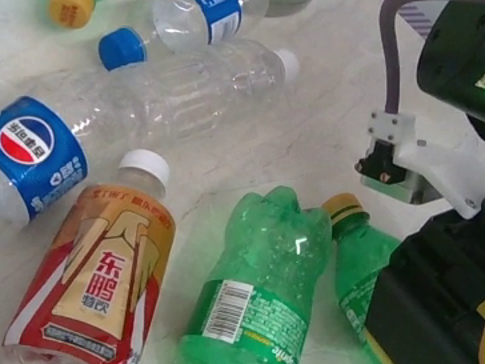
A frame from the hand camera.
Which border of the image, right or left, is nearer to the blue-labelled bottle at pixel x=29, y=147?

Left.

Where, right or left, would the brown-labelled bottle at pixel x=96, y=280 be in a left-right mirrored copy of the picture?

Right.

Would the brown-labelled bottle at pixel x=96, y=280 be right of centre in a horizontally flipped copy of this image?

Yes.

